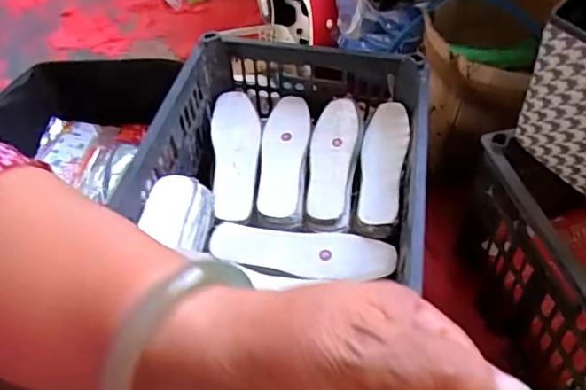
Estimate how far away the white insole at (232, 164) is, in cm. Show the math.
Opposite edges: (235, 91), (235, 222)
True size ≈ 19.4 cm
Apparent size = 222 − 91 = 131 px
Focal length ≈ 550 px
Depth = focal length × true size / apparent size = 550 × 19.4 / 131 = 81.5 cm
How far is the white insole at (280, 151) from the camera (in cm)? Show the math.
Opposite edges: (290, 95), (277, 221)
True size ≈ 18.7 cm
Apparent size = √((290 − 277)² + (221 − 95)²) = 127 px
Depth = focal length × true size / apparent size = 550 × 18.7 / 127 = 81.0 cm
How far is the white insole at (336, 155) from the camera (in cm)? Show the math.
Opposite edges: (341, 97), (322, 225)
True size ≈ 18.9 cm
Apparent size = √((341 − 322)² + (225 − 97)²) = 129 px
Depth = focal length × true size / apparent size = 550 × 18.9 / 129 = 80.6 cm
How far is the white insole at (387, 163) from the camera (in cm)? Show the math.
Opposite edges: (392, 101), (372, 227)
True size ≈ 18.4 cm
Apparent size = √((392 − 372)² + (227 − 101)²) = 128 px
Depth = focal length × true size / apparent size = 550 × 18.4 / 128 = 79.1 cm
